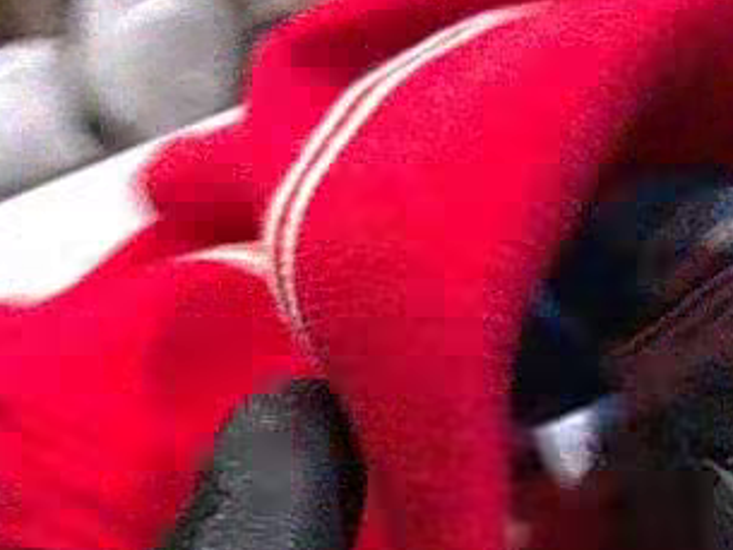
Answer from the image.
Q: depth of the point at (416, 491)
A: 8.2 cm
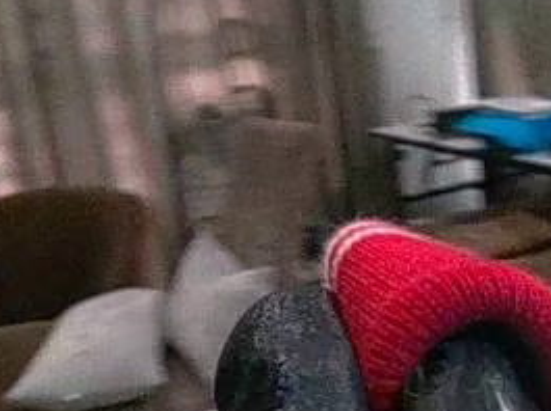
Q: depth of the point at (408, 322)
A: 7.5 cm
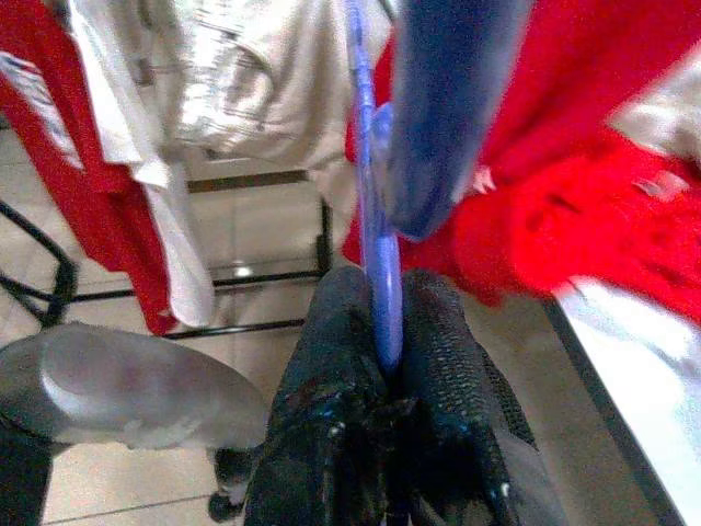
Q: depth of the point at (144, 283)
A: 73.6 cm
